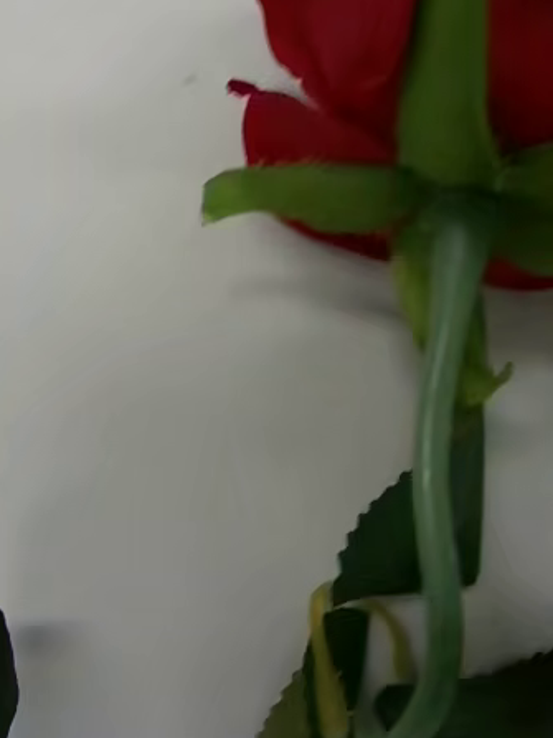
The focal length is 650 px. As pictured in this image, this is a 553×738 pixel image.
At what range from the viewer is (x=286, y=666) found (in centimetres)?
12.0

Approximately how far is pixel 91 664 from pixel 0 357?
5.8 cm

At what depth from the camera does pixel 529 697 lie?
0.375 ft

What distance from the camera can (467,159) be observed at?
0.078 meters

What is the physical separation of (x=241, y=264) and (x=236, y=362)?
0.063 ft

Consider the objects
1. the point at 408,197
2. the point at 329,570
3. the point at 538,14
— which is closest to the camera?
the point at 538,14

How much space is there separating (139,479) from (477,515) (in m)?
0.062

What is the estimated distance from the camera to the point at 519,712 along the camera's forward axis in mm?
113

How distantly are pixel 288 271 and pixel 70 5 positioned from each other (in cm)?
7.4

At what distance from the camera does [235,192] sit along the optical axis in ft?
0.320

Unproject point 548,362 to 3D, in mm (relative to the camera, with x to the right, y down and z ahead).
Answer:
(53, -1, 124)

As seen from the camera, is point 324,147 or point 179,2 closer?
point 324,147

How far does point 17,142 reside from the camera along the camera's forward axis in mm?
129

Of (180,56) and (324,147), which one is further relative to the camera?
(180,56)

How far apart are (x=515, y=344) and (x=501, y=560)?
0.133 feet

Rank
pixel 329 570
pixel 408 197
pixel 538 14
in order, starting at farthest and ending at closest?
pixel 329 570
pixel 408 197
pixel 538 14

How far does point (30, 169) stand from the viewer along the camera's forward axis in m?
0.129

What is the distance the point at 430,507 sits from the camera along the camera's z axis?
10.2 centimetres

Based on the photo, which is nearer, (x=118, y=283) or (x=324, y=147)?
(x=324, y=147)

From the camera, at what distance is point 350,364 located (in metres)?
0.125

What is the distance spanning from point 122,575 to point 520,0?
110 millimetres

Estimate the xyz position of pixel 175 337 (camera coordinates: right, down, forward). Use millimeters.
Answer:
(-19, -6, 126)

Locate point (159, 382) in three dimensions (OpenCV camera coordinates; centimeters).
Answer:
(-2.2, 0.2, 12.5)
